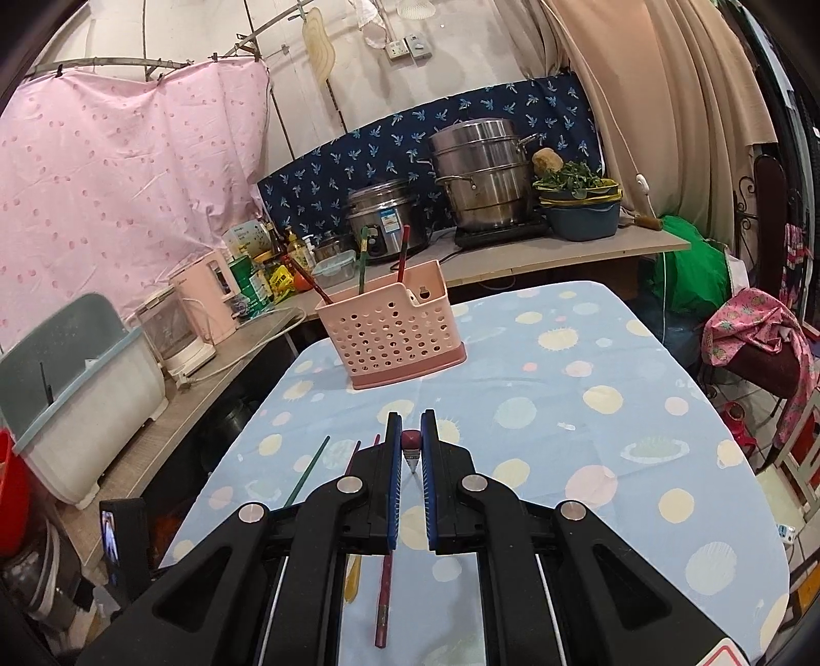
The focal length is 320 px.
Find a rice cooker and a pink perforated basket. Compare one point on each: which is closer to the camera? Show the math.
Rice cooker: pixel (385, 215), depth ≈ 94.9 cm
Pink perforated basket: pixel (389, 333), depth ≈ 45.5 cm
Compare the depths: 45.5 < 94.9
Closer to the camera: pink perforated basket
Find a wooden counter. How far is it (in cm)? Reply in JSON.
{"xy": [538, 255], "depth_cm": 70.0}
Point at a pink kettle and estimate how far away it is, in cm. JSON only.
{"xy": [204, 303], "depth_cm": 74.7}
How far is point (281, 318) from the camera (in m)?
0.778
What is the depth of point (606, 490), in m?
0.217
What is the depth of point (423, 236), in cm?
104.9
